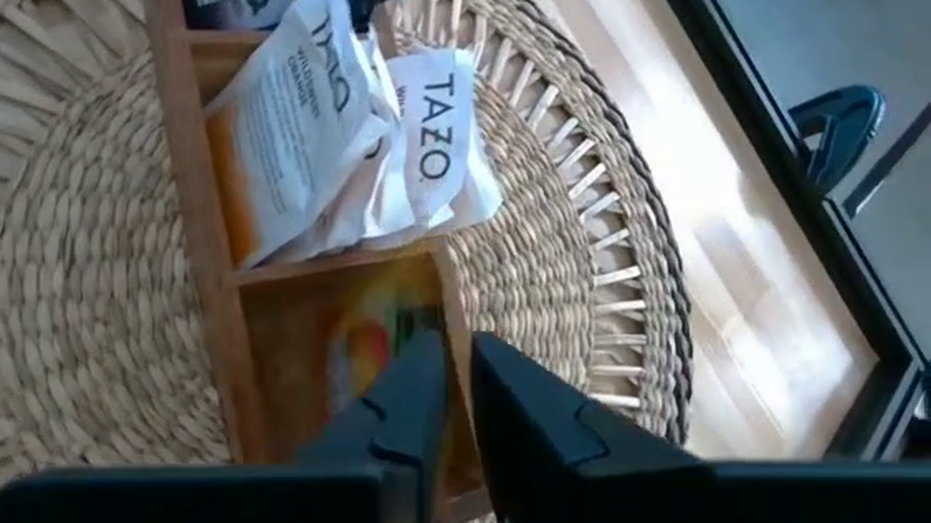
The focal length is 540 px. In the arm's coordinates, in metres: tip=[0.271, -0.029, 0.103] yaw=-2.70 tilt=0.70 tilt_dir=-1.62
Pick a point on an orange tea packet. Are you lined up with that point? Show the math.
Orange tea packet: at (361, 350)
Spot straight below the gripper: (369, 365)
Offset right in the image ≈ -0.002 m
Offset up in the image ≈ 0.004 m
Image right, in the arm's axes = (cos(yaw), sin(yaw)) = (cos(-2.70), sin(-2.70)) = (-0.904, -0.427)
Image up, in the arm's axes = (-sin(yaw), cos(yaw)) = (0.427, -0.904)
Move = offset right × image right + offset up × image up = -0.002 × (-0.904, -0.427) + 0.004 × (0.427, -0.904) = (0.004, -0.003) m
Goal = tip + move = (0.271, -0.029) + (0.004, -0.003) = (0.275, -0.032) m
Distance to move = √(0.004² + (-0.003)²) = 0.005 m
Lined up (within 0.02 m)? 0.005 < 0.02, so yes
